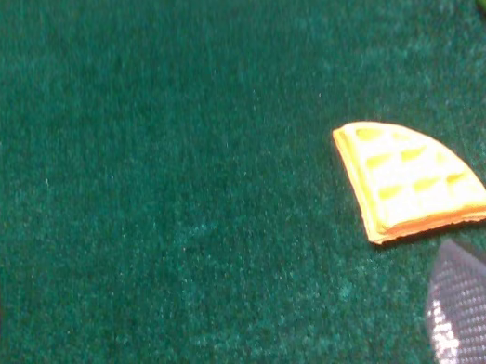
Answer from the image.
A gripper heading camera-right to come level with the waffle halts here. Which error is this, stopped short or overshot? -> stopped short
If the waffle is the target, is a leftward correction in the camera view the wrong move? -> yes
